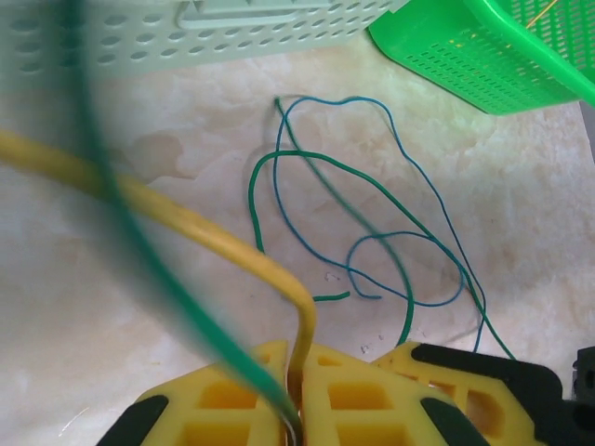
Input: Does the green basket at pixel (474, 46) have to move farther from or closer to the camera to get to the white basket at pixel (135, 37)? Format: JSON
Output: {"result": "closer"}
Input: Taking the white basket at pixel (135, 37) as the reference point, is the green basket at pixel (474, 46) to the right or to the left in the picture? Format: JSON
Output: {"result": "right"}
